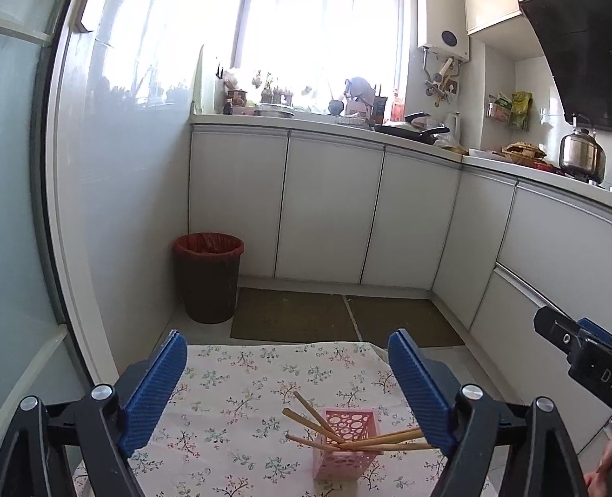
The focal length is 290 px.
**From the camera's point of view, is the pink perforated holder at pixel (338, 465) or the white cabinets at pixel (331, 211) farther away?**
the white cabinets

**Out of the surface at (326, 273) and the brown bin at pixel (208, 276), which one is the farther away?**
the surface at (326, 273)

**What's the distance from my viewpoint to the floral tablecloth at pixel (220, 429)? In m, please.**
0.380 m

